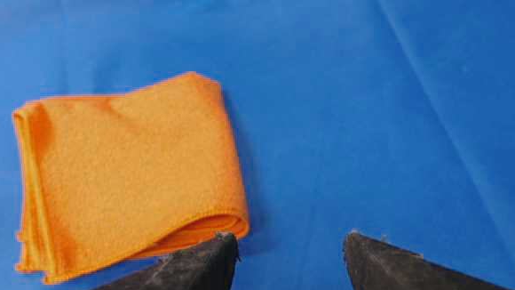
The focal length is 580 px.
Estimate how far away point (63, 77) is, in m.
0.48
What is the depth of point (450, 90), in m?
0.46
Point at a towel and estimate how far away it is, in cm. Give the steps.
Location: (132, 175)
Edges: (24, 195), (237, 156)
Apparent size = sqrt((237 - 24)^2 + (195 - 156)^2) = 217 px
Real size ≈ 14.4 cm
Distance from the camera = focal length * real size / apparent size = 580 * 14.4 / 217 = 38.5 cm
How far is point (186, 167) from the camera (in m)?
0.39
